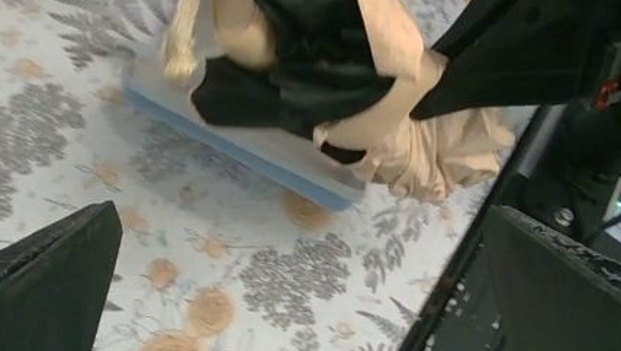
Guess how far the surface at <128, 47> is from the lens. Answer in a sentence.
Looking through the camera, the surface at <128, 47> is about 463 mm away.
Distance of the surface at <18, 131> from the lens? Answer in a sentence.
From the lens, the surface at <18, 131> is about 410 mm away.
How distant is the surface at <492, 308> from the surface at <109, 68>? Answer in a sentence.
From the surface at <109, 68> to the surface at <492, 308> it is 332 mm.
What's the depth to the surface at <109, 68>? Answer in a sentence.
Seen from the camera, the surface at <109, 68> lies at a depth of 450 mm.
How much distance separates the camera from the surface at <148, 290>? Answer in a sentence.
The camera depth at the surface at <148, 290> is 395 mm.
I'd like the distance from the camera to the surface at <269, 290>. Answer in a sentence.
From the viewpoint of this photo, the surface at <269, 290> is 420 mm away.
Could you tell me how far apart the surface at <128, 47> and the surface at <18, 131> really are? Answer in a sentence.
The direct distance between the surface at <128, 47> and the surface at <18, 131> works out to 103 mm.
